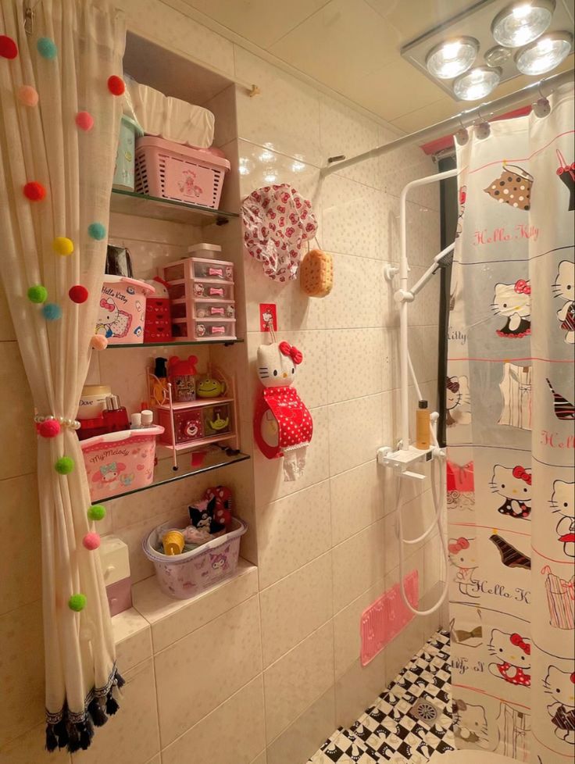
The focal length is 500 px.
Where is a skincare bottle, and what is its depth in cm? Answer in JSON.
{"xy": [423, 426], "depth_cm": 180.4}
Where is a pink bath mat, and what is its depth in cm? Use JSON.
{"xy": [387, 617], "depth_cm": 194.1}
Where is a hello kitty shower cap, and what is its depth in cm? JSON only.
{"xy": [277, 229], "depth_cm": 138.4}
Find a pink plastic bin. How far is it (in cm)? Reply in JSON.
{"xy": [194, 561], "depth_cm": 128.0}
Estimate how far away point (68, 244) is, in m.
0.976
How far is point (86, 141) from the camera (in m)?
1.023
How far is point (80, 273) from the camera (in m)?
1.027
